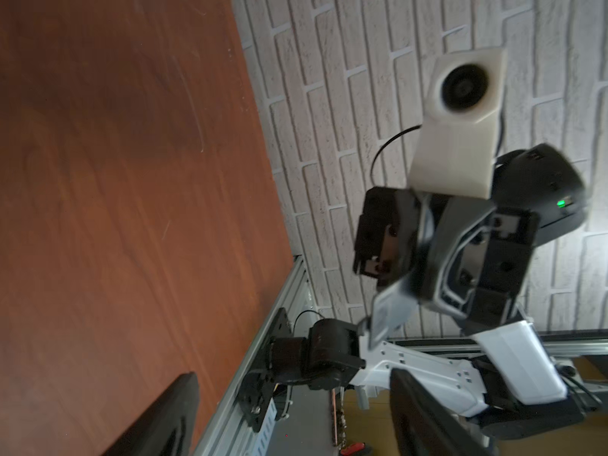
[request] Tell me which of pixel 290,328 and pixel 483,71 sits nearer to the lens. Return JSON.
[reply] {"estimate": "pixel 483,71"}
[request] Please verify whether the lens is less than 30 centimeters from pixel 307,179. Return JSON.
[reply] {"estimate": false}
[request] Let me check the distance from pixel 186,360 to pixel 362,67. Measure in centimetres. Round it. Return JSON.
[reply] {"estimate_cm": 56}
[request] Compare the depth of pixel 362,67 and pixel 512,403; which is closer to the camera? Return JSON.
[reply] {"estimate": "pixel 512,403"}
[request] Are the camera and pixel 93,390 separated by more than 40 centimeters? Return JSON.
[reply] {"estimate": false}
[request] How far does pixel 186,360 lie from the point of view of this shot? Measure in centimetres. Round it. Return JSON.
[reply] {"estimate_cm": 26}
